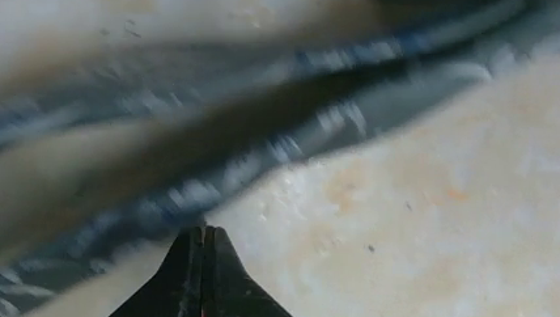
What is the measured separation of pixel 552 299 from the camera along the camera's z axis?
0.674 ft

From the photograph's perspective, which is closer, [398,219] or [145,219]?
[145,219]

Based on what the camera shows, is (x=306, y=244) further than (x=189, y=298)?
Yes

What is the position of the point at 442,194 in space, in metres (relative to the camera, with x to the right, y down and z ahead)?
(0.048, 0.011, 0.178)

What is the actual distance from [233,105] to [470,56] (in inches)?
2.21

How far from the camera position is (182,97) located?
0.128 m

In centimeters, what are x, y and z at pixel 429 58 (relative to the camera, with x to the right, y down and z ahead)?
(3.3, -2.3, 13.5)

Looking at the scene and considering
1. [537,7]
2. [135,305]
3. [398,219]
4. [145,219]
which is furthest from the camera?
[398,219]

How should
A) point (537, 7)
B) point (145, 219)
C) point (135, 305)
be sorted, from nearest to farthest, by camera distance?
point (135, 305) < point (145, 219) < point (537, 7)

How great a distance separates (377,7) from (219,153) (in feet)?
0.208

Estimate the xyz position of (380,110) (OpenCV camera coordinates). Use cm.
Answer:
(2.2, -1.1, 13.3)

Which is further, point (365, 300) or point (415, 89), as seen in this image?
point (365, 300)

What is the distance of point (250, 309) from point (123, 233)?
36mm

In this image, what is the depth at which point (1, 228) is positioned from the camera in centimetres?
12.5

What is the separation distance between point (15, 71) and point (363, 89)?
0.262 ft

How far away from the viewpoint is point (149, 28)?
13.5 cm

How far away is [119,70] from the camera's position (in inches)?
5.24

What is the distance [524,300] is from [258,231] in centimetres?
10.1

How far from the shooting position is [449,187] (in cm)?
17.9

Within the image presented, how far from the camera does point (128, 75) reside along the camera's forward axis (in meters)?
0.132

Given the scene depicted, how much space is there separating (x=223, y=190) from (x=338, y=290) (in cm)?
6.6

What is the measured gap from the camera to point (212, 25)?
140 mm

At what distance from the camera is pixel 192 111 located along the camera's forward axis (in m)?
0.127
